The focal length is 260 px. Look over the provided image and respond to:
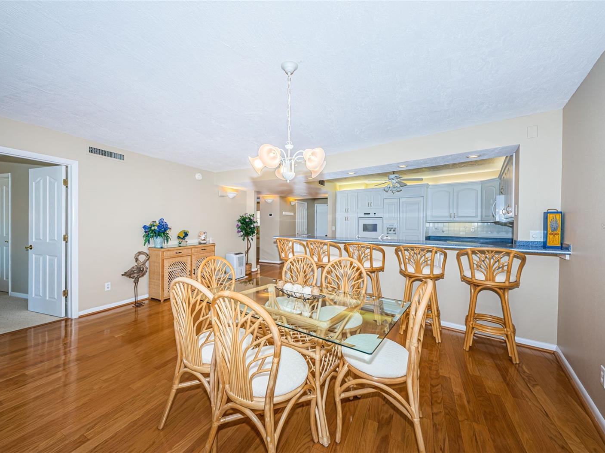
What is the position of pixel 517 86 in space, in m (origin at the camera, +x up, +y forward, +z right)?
(1.11, 2.08, 1.70)

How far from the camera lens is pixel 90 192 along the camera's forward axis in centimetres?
344

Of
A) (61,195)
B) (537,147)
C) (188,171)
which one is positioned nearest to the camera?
(537,147)

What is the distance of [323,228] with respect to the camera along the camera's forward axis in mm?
9352

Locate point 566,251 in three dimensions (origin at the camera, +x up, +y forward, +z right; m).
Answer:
(-0.22, 2.32, 2.32)

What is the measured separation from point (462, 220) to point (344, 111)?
427 cm

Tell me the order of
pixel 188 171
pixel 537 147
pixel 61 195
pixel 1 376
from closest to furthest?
pixel 1 376 < pixel 537 147 < pixel 61 195 < pixel 188 171

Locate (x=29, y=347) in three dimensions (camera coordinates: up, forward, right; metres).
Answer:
(-1.22, 2.53, -2.77)

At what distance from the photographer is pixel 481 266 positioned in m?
2.62

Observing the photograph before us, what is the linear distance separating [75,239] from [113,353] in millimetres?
1775

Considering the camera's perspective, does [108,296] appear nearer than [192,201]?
Yes

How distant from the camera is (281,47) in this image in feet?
5.17

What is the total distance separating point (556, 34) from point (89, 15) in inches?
103

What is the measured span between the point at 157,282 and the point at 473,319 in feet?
14.1

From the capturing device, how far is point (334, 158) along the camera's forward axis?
3998 mm

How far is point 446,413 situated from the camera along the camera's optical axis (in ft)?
5.75

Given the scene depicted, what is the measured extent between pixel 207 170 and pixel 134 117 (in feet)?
8.44

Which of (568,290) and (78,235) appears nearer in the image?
(568,290)

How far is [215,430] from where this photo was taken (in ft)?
4.26

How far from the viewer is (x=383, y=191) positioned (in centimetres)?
632

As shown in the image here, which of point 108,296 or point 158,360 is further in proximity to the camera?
point 108,296

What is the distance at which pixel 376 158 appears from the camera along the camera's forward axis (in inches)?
141

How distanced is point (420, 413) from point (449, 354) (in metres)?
1.32
